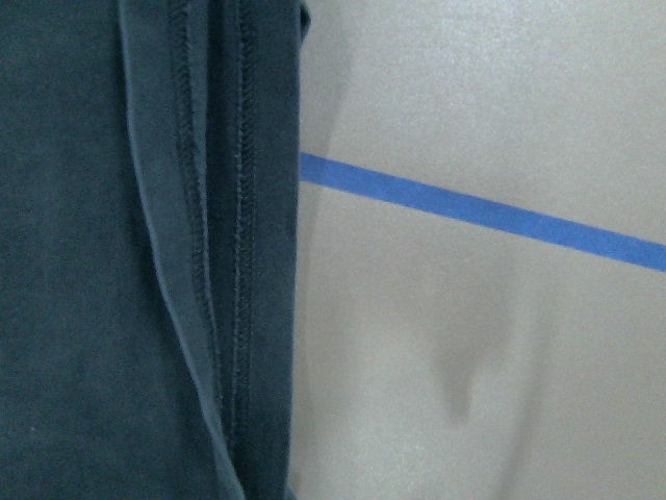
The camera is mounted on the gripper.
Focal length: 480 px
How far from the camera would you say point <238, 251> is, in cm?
16.5 centimetres
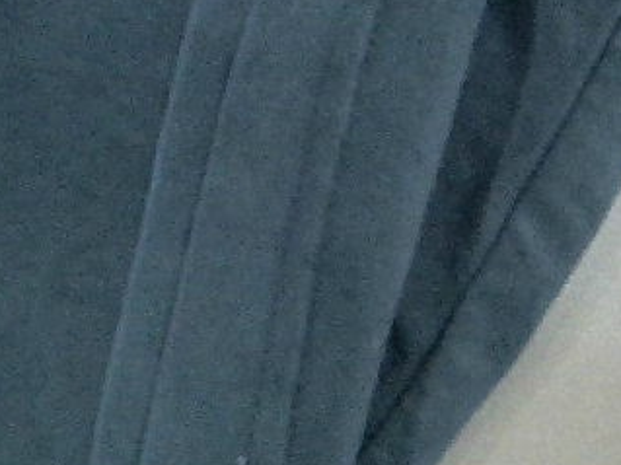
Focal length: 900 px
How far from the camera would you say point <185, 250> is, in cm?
14.7 centimetres
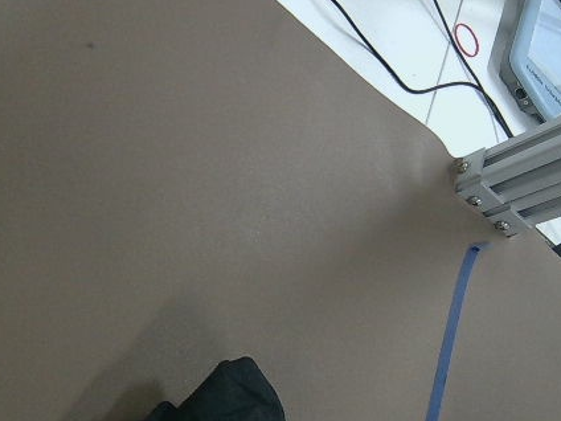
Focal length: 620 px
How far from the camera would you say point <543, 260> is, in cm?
48.5 centimetres
